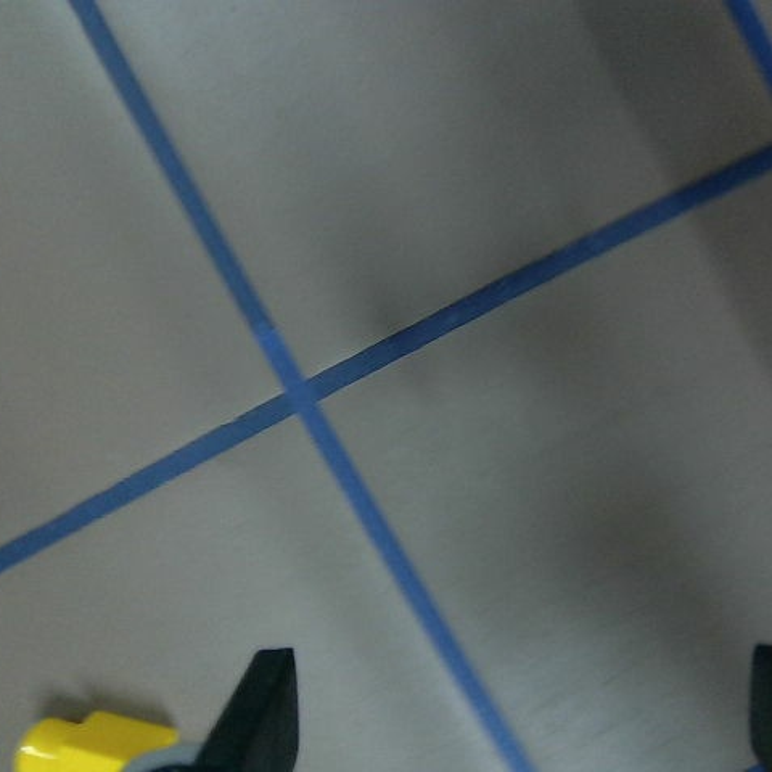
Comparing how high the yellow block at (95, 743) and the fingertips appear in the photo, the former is lower.
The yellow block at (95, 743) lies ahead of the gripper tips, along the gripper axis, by 5.4 inches.
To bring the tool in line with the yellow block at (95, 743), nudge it left.
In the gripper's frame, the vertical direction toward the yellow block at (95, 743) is down.
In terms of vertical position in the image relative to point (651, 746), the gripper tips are further up.
